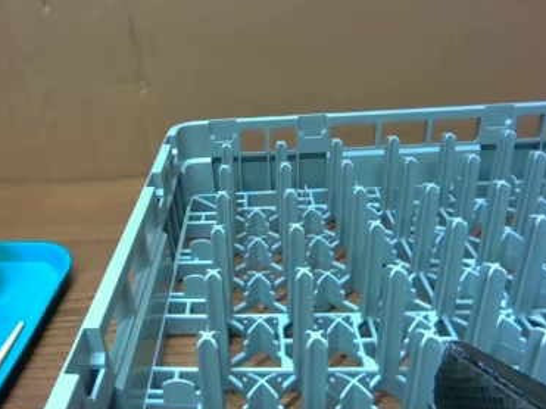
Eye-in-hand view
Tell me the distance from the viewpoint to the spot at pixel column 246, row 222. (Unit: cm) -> 48.5 centimeters or so.
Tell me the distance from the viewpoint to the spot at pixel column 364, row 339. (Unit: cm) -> 33.8 centimeters or so.
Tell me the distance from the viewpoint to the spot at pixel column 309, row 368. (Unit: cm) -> 24.3 centimeters or so.
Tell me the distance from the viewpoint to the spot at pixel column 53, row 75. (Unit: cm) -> 55.8 centimeters or so.
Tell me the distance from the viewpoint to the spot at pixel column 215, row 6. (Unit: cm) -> 52.8 centimeters or so.
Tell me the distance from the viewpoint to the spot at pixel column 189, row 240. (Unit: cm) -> 47.5 centimeters or so.
